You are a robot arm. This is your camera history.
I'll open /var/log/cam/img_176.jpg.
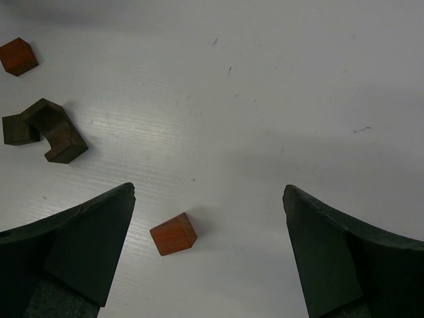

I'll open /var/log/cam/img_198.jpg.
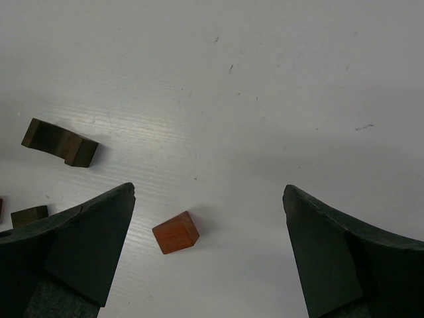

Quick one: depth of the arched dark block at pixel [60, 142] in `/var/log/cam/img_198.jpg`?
Roughly 26.7cm

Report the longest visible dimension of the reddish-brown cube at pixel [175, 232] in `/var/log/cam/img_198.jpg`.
Roughly 4.2cm

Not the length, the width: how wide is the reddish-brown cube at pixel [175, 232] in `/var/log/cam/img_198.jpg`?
Roughly 2.9cm

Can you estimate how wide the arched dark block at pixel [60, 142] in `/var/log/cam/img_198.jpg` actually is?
Roughly 2.9cm

